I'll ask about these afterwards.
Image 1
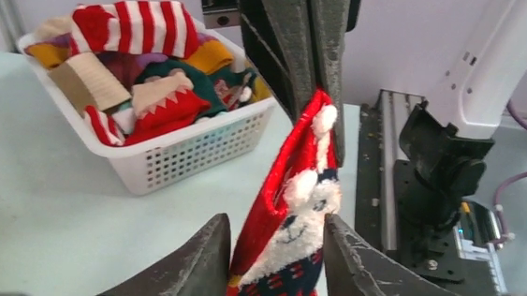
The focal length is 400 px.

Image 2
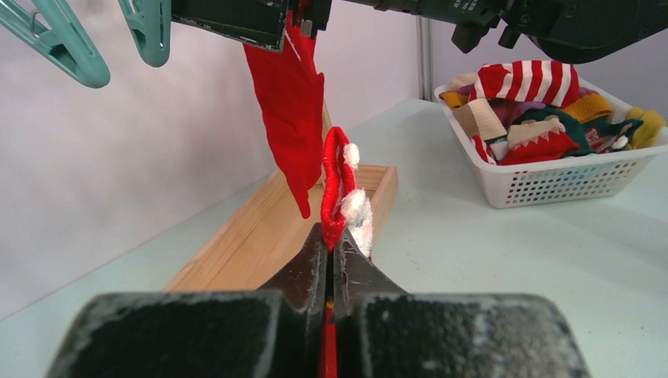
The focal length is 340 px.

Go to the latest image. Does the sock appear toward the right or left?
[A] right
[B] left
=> [A] right
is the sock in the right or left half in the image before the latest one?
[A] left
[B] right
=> [A] left
